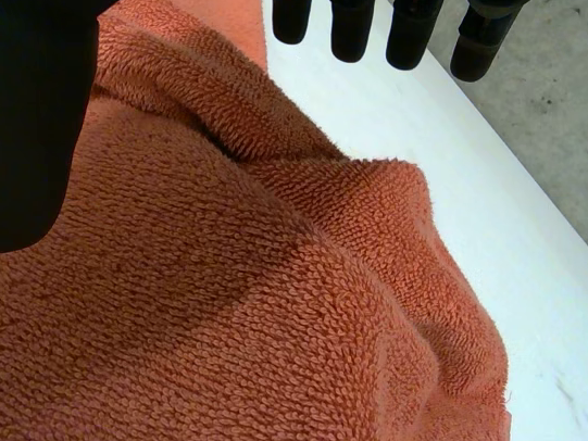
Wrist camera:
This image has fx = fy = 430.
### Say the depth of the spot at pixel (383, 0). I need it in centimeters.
67.8 cm.

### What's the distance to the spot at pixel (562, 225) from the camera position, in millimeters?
600 mm.

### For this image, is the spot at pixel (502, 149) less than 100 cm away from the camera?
Yes.

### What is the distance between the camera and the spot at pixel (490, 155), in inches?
22.3 in.

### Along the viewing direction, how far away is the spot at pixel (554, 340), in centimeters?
36.5 cm.

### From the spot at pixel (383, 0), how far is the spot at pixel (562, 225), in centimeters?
42.8 cm.

